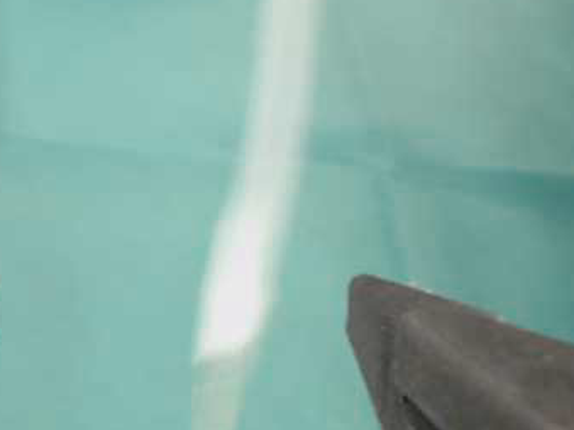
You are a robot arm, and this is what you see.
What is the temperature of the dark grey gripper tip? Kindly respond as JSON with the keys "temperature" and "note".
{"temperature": null, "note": "The temperature cannot be determined from the photograph."}

How far off is the loose strip seen at column 244, row 263 from whoever took this picture?
Roughly 447 millimeters.

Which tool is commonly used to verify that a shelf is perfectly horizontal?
A spirit level.

From the camera, how far is the spot at column 104, row 181?
Roughly 467 millimeters.

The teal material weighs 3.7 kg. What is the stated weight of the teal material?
3.7 kg.

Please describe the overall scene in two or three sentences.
The photograph is a close view of a teal surface marked by several creases. A blurry, pale strip runs down from the top edge, with a brighter white section along its length. A dark grey, pointed gripper part enters from the lower right corner.

Need depth of the spot at column 437, row 232 from the camera.
Roughly 486 millimeters.

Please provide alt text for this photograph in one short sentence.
A dark grey gripper tip is positioned above a creased teal surface beside a blurry pale strip.

